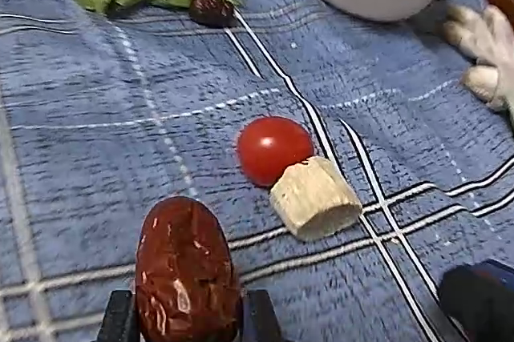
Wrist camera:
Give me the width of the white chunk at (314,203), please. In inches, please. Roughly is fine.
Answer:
About 1 inch, judging by the image.
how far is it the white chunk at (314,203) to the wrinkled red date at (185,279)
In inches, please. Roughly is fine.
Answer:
Estimated: 3 inches.
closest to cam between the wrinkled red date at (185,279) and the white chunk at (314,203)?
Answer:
It looks like the wrinkled red date is nearer.
